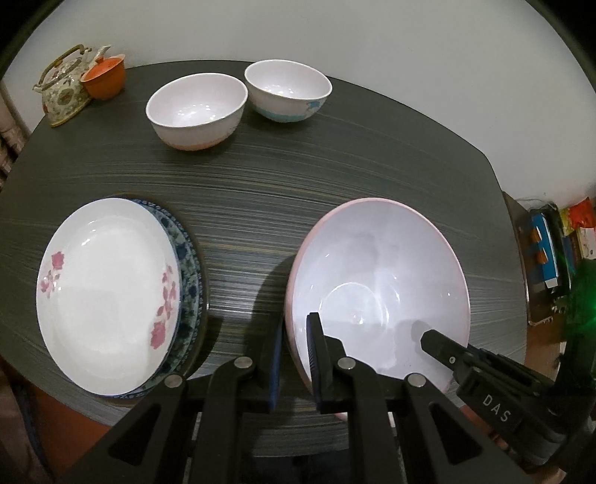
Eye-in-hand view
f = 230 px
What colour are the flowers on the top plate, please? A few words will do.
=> Pink
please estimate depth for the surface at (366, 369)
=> about 0.072 m
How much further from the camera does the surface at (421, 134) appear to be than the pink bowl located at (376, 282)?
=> about 0.151 m
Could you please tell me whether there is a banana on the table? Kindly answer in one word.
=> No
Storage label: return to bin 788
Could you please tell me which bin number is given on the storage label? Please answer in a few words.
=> Bin 788
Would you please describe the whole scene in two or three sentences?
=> A dark, wood-grained table against a pale wall holds several bowls, a stack of plates and a patterned teapot beside a small orange container. Black gripper parts reach in from the bottom of the view, near a large bowl. Some colourful items are partly visible at the right edge.
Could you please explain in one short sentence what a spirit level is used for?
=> A spirit level is used to check whether a surface is level or upright.
